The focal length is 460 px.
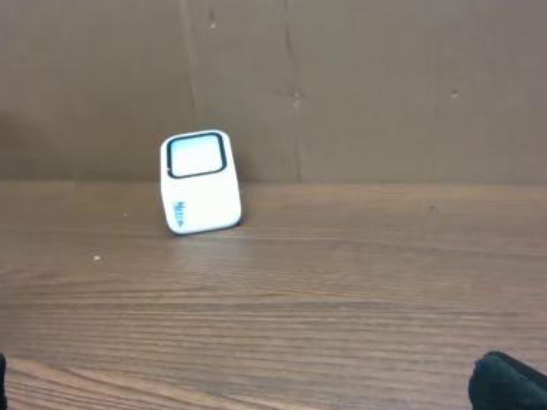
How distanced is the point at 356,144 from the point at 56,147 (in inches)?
19.64

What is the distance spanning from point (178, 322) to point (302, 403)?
141 millimetres

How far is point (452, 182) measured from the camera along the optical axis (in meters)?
0.601

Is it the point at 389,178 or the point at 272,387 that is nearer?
the point at 272,387

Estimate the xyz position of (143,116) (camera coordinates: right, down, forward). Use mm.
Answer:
(-197, -134, 687)

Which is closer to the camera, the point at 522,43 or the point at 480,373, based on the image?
the point at 480,373

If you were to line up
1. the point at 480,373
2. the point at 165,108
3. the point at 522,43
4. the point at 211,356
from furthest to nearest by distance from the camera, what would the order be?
the point at 165,108 > the point at 522,43 > the point at 211,356 > the point at 480,373

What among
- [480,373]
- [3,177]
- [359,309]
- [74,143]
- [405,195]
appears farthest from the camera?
[3,177]

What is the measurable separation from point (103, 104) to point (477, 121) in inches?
20.75

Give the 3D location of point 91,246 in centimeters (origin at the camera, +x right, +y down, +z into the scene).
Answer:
(-22.0, 5.1, 54.8)

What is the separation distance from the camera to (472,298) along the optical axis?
39.4 centimetres

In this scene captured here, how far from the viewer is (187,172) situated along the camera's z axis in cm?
54.7

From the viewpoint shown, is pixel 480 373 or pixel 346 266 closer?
pixel 480 373

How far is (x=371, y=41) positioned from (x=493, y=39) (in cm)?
13.2

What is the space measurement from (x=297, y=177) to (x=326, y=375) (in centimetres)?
36.2

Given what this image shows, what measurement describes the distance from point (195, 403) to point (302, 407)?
0.245ft

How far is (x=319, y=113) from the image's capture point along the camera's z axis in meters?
0.609

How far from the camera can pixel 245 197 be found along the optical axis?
63.3 centimetres

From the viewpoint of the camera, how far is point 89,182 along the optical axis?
749 millimetres

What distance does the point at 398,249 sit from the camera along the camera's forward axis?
474 millimetres

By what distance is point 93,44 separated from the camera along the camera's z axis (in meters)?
0.659

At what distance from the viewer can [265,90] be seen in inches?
24.27

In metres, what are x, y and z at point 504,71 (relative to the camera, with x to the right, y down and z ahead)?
(0.260, -0.150, 0.529)
